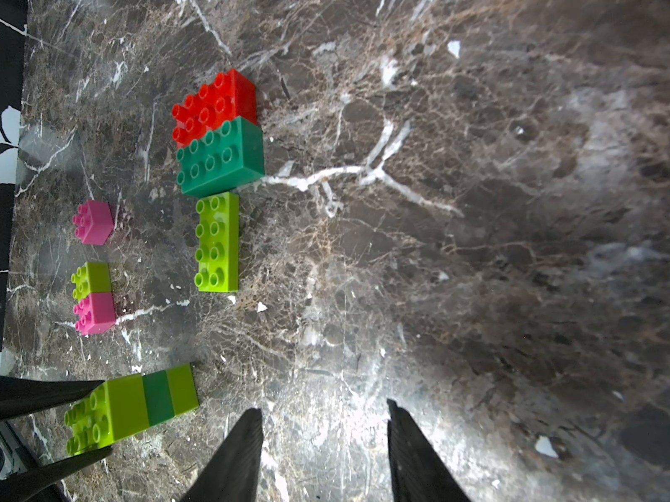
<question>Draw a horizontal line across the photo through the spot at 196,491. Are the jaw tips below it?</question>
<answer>No.</answer>
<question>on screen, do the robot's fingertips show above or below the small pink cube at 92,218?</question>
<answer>Below.</answer>
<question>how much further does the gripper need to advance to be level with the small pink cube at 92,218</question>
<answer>About 20.9 cm.</answer>
